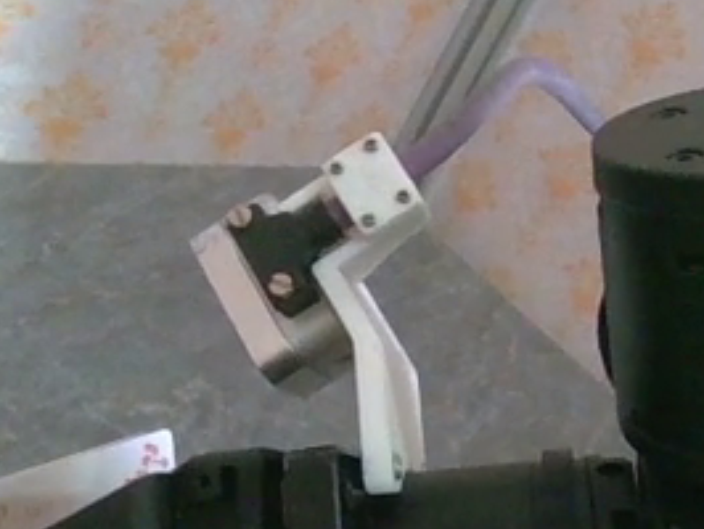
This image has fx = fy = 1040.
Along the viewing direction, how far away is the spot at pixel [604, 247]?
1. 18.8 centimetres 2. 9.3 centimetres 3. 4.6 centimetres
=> 1
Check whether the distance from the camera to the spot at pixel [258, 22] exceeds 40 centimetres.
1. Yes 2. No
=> 1
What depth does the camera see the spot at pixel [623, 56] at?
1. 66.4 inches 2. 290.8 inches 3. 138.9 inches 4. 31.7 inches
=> 4
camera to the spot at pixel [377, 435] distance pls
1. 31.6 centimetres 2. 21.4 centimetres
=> 2
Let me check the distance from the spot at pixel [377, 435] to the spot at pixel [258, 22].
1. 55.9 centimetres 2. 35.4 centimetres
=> 1
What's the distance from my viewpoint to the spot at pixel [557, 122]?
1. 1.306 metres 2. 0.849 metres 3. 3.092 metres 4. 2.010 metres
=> 2
